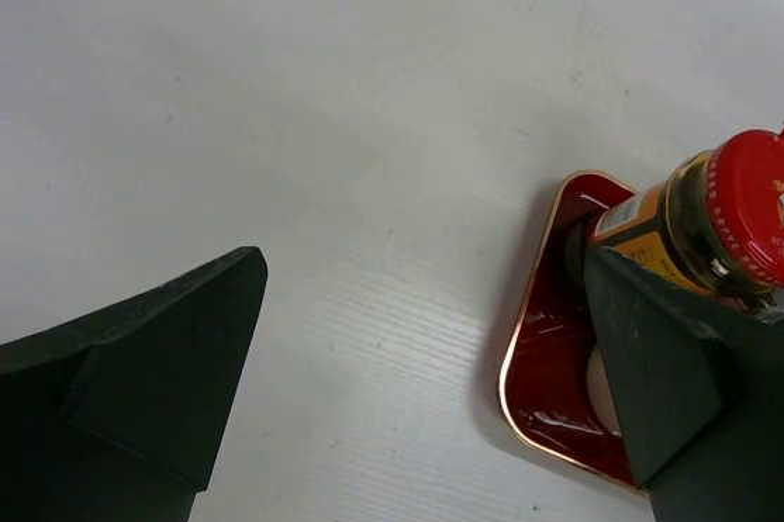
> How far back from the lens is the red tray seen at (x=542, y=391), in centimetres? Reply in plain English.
The distance from the camera to the red tray seen at (x=542, y=391) is 30.1 cm.
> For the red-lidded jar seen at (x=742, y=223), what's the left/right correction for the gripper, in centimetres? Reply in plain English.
I need to move sideways to line up with the red-lidded jar seen at (x=742, y=223), and the move is 11.9 cm right.
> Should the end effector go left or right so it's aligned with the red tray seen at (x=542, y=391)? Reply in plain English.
To bring the tool in line with the red tray seen at (x=542, y=391), nudge it right.
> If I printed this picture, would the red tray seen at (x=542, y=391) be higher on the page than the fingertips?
No.
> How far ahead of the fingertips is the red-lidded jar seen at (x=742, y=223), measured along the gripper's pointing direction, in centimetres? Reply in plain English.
The along-axis distance from the fingertips to the red-lidded jar seen at (x=742, y=223) works out to 4.2 cm.
